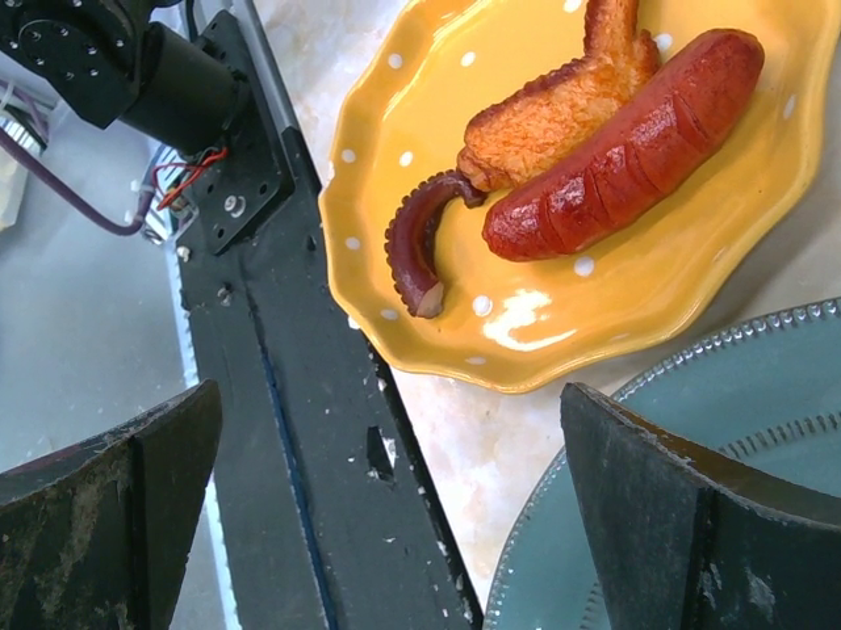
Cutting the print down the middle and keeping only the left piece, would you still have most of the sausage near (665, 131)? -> no
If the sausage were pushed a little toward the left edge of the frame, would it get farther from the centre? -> no
